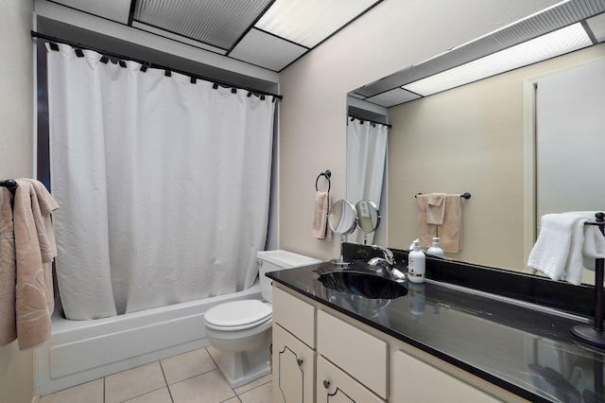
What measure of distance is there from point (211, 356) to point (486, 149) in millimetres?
2303

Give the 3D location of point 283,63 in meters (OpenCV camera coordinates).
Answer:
(-0.18, -1.27, 2.48)

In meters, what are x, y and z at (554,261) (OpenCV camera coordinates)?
(0.78, 0.19, 0.83)

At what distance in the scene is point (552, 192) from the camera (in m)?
1.02

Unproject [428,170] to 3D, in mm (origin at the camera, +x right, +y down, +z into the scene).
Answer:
(671, -163, 1432)

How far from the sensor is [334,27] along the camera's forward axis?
75.7 inches

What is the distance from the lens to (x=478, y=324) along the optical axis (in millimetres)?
872

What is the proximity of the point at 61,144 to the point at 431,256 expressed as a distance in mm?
2400

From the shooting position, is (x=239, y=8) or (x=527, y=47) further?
(x=239, y=8)

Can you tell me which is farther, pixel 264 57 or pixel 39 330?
pixel 264 57

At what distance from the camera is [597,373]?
24.6 inches

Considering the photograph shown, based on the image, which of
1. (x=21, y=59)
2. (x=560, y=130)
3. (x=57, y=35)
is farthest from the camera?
(x=57, y=35)

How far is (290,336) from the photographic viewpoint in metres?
1.33

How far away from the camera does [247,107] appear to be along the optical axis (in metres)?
2.55

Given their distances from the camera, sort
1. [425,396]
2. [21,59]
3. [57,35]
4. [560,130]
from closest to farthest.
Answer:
[425,396]
[560,130]
[21,59]
[57,35]

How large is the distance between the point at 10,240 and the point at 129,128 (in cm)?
123

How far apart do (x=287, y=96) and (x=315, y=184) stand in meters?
0.98

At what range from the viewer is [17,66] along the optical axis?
1.40m

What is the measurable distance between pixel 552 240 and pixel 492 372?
498 mm

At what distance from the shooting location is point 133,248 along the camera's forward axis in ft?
6.70

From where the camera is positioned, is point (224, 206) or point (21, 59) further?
point (224, 206)

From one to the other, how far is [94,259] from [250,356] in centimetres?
129

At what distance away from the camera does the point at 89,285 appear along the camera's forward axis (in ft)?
6.20
